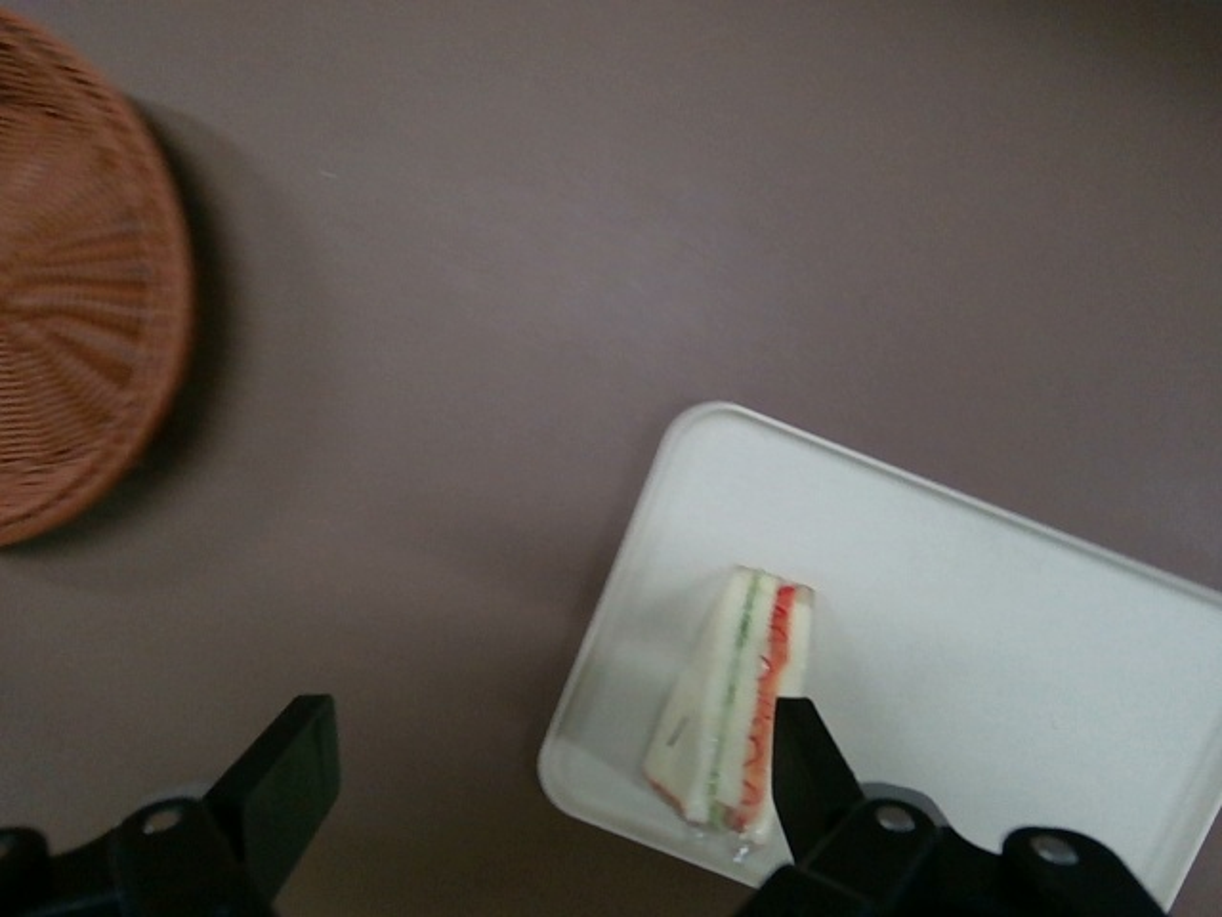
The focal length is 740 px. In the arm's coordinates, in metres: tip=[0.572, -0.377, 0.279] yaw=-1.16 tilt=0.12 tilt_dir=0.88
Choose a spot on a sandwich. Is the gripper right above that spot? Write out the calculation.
Sandwich: pixel (737, 696)
Spot straight below the gripper: (619, 530)
Gap right in the image ≈ 0.063 m
Gap up in the image ≈ -0.076 m
Image right, in the arm's axes = (cos(yaw), sin(yaw)) = (cos(-1.16), sin(-1.16)) = (0.399, -0.917)
Image up, in the arm's axes = (-sin(yaw), cos(yaw)) = (0.917, 0.399)
Move = gap right · image right + gap up · image up = 0.063 · (0.399, -0.917) + (-0.076) · (0.917, 0.399) = (-0.045, -0.088) m
New position = tip + move = (0.572, -0.377) + (-0.045, -0.088) = (0.527, -0.465) m
Length of the move = √((-0.045)² + (-0.088)²) = 0.099 m
Lined up (within 0.02 m)? 0.099 ≥ 0.02, so no
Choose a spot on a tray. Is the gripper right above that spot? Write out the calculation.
Tray: pixel (993, 612)
Spot straight below the gripper: (619, 530)
Gap right in the image ≈ 0.217 m
Gap up in the image ≈ -0.048 m
Image right, in the arm's axes = (cos(yaw), sin(yaw)) = (cos(-1.16), sin(-1.16)) = (0.399, -0.917)
Image up, in the arm's axes = (-sin(yaw), cos(yaw)) = (0.917, 0.399)
Move = gap right · image right + gap up · image up = 0.217 · (0.399, -0.917) + (-0.048) · (0.917, 0.399) = (0.043, -0.218) m
New position = tip + move = (0.572, -0.377) + (0.043, -0.218) = (0.615, -0.595) m
Length of the move = √(0.043² + (-0.218)²) = 0.222 m
Lined up (within 0.02 m)? 0.222 ≥ 0.02, so no
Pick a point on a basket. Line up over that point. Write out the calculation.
Basket: pixel (79, 285)
Spot straight below the gripper: (619, 530)
Gap right in the image ≈ -0.313 m
Gap up in the image ≈ 0.147 m
Image right, in the arm's axes = (cos(yaw), sin(yaw)) = (cos(-1.16), sin(-1.16)) = (0.399, -0.917)
Image up, in the arm's axes = (-sin(yaw), cos(yaw)) = (0.917, 0.399)
Move = gap right · image right + gap up · image up = -0.313 · (0.399, -0.917) + 0.147 · (0.917, 0.399) = (0.010, 0.346) m
New position = tip + move = (0.572, -0.377) + (0.010, 0.346) = (0.582, -0.031) m
Length of the move = √(0.010² + 0.346²) = 0.346 m
Lined up to begin with (within 0.02 m)? 0.346 ≥ 0.02, so no
